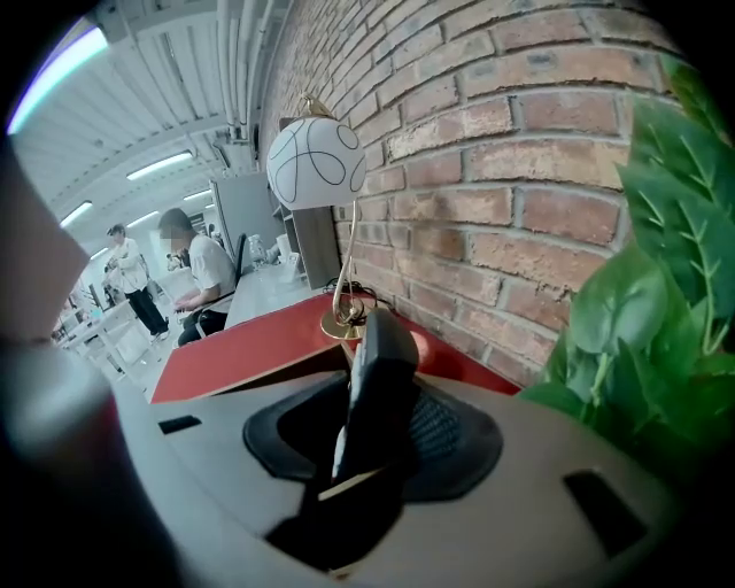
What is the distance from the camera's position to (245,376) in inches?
10.45

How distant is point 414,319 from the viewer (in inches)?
14.50

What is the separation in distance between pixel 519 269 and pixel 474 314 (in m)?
0.096

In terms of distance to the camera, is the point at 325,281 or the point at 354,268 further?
the point at 325,281

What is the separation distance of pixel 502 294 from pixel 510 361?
0.103 m

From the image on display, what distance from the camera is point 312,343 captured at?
0.336 m

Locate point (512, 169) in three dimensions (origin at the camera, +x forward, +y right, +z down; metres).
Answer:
(0.139, 0.158, -0.133)

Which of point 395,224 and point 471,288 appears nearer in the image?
point 471,288

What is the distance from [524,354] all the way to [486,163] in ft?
0.824

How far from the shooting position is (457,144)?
0.177 metres

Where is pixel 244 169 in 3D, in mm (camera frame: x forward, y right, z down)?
(2672, -2627, -2440)

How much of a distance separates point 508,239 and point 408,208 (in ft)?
0.581

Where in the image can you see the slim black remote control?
(378, 378)

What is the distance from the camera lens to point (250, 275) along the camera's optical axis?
3.137 ft

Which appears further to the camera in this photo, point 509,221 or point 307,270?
point 307,270

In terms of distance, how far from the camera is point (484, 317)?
0.746 ft

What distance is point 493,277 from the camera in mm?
202

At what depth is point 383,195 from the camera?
0.335m
